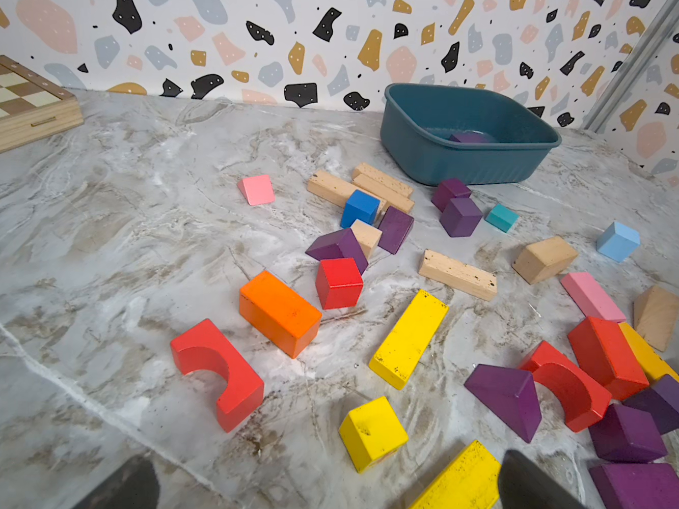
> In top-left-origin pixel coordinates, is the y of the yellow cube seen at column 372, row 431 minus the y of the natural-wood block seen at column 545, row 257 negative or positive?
positive
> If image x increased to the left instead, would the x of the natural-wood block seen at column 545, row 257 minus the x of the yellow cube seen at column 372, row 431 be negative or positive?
negative
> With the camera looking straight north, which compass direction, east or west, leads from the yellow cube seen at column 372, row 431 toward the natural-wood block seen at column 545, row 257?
east
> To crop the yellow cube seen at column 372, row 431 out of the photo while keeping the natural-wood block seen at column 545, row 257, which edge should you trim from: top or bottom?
bottom
